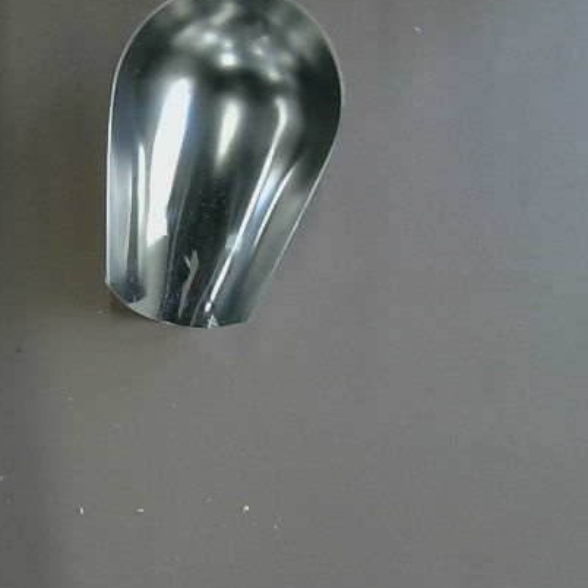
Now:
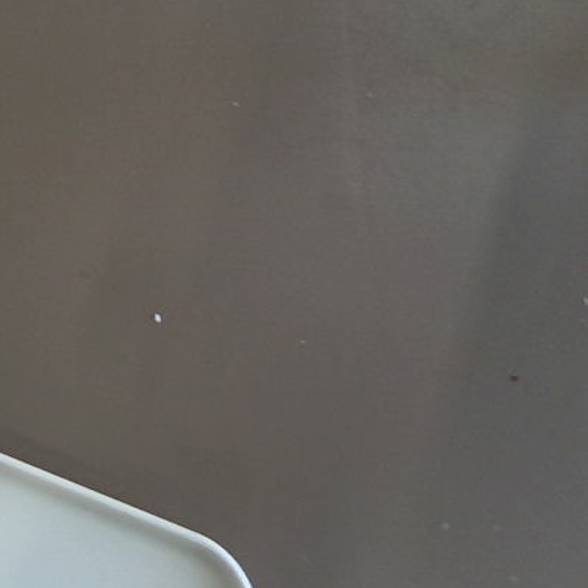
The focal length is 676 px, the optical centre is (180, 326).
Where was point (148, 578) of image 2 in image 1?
out of view
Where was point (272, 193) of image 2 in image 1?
out of view
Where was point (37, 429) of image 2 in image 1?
out of view
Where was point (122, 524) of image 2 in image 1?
out of view
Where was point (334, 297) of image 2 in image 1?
out of view
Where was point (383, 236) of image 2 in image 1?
out of view
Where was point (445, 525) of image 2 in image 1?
out of view
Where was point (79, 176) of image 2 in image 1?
out of view
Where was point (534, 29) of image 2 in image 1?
out of view
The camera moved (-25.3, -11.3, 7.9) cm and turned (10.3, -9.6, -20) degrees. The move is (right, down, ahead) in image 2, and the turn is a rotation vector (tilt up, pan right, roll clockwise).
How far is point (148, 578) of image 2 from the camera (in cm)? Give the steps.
Same point in image 1: out of view, so can't triangulate
Depth: about 28.0 cm
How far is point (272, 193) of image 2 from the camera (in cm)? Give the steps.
Same point in image 1: out of view, so can't triangulate
Depth: about 29.7 cm
